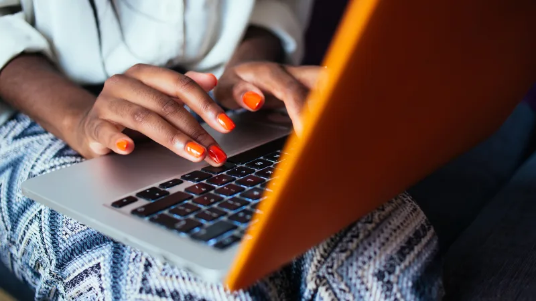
Find how much deeper the spot at [135, 3] is than the laptop keyboard seen at [213, 197] in this image. Round it.
about 9 inches
Which is nearest the camera out of the keyboard key seen at [161, 205] and the spot at [344, 47]?
the spot at [344, 47]
Judge whether the spot at [137, 99] lies more than 41 inches away from the camera.
no
What's the range from the camera to the spot at [78, 175]? Round it.
about 21 inches
